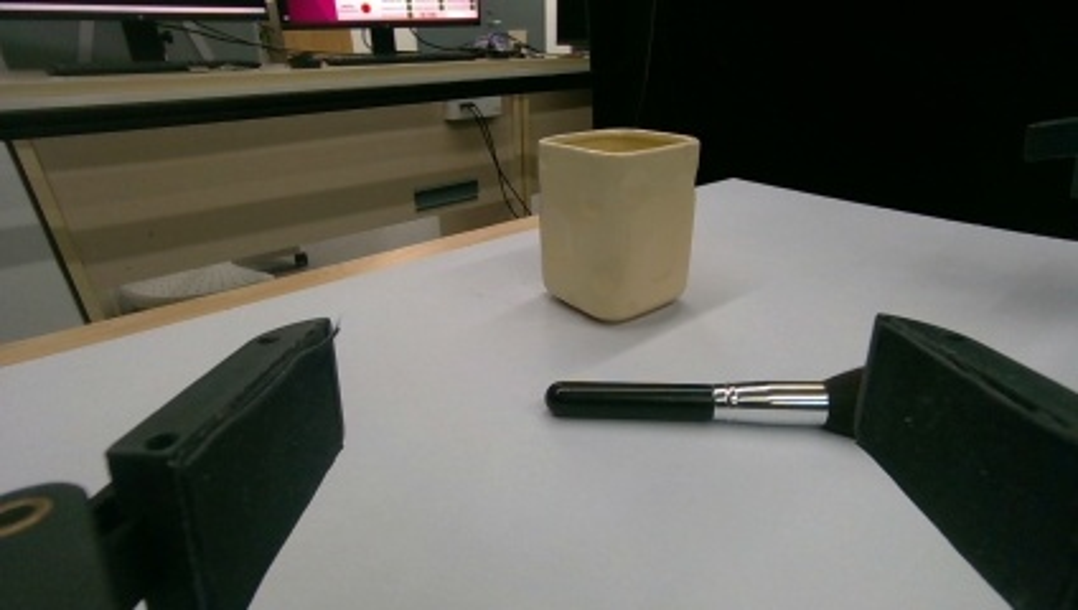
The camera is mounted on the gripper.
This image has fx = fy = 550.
Input: For a two-finger grasp, how wide is the cup?
[a] 1.0 inches [b] 3.9 inches [c] 2.0 inches [d] 7.5 inches
Output: b
